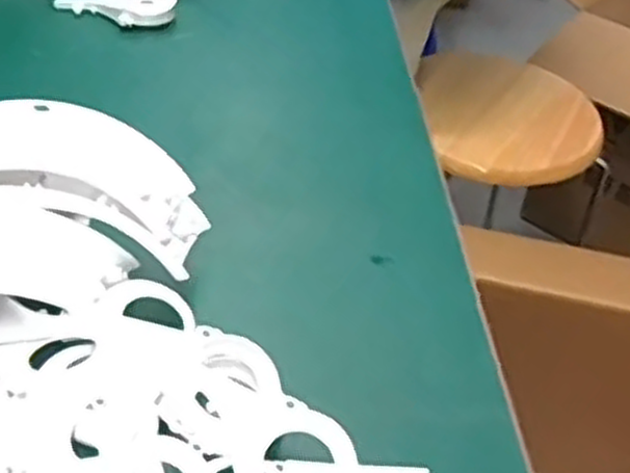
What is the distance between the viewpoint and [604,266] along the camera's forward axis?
0.983m

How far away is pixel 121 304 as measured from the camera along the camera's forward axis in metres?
0.367

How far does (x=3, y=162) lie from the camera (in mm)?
370

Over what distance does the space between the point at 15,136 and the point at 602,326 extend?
0.667m

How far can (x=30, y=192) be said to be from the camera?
0.367 metres

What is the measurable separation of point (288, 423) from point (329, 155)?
0.218m

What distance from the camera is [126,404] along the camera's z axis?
1.111ft

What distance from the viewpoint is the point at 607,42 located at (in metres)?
1.318

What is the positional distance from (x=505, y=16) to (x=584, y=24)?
4.344ft

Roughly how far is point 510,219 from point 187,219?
4.712 ft

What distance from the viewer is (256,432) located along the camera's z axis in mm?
333

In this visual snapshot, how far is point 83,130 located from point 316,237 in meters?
0.138

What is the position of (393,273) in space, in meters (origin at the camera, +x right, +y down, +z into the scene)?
(0.040, 0.019, 0.430)

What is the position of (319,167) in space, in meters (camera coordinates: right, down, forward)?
(0.003, -0.042, 0.503)

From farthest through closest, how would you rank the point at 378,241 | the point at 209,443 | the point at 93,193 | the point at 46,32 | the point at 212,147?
the point at 46,32 → the point at 212,147 → the point at 378,241 → the point at 93,193 → the point at 209,443

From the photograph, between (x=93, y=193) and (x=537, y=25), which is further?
(x=537, y=25)

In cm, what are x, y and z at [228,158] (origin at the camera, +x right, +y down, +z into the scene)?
(-5.4, -4.8, 50.4)

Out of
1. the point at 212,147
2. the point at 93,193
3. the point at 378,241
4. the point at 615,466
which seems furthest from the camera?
the point at 615,466

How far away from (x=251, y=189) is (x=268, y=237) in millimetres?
43

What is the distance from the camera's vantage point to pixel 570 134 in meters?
1.142

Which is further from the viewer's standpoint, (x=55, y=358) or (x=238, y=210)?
(x=238, y=210)

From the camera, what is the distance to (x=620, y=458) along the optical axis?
916mm
